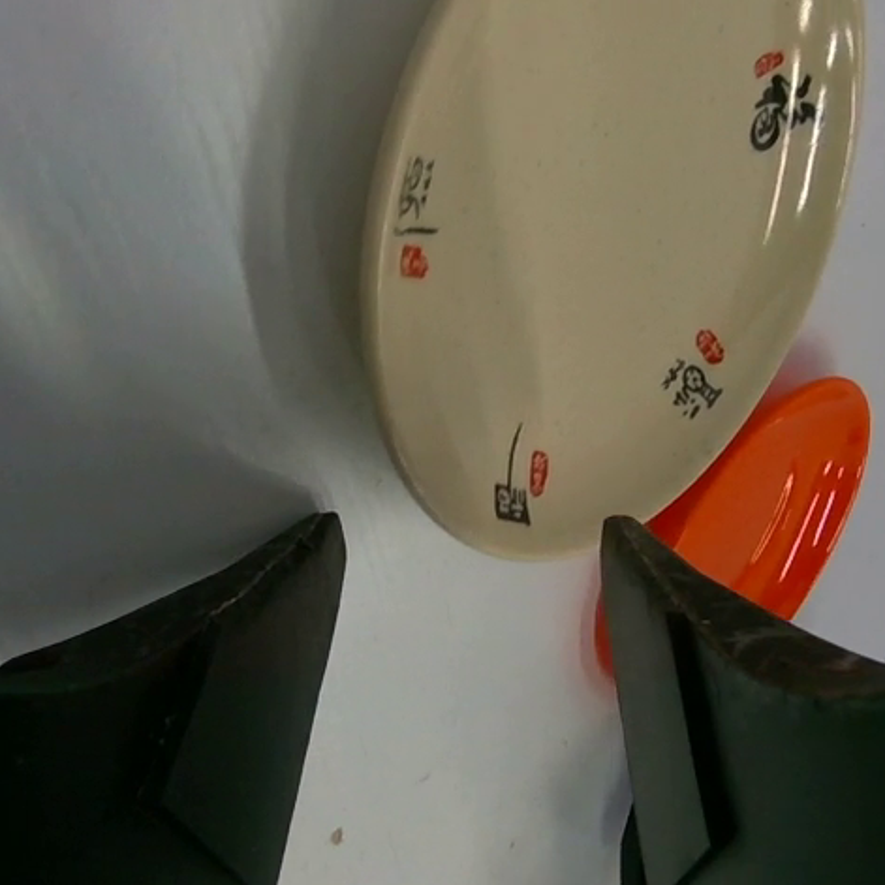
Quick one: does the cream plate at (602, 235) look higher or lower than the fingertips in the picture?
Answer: Higher
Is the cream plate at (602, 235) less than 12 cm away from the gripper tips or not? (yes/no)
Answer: Yes
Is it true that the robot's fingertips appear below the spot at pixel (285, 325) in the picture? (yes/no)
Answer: Yes
